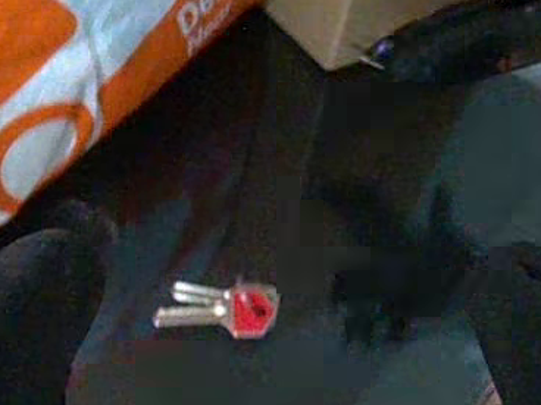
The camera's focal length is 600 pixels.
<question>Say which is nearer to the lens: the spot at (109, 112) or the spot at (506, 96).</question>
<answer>The spot at (109, 112).</answer>
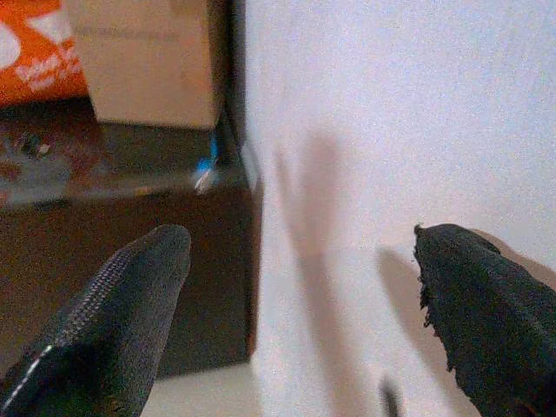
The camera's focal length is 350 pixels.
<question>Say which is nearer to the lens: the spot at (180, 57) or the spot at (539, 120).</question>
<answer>The spot at (539, 120).</answer>
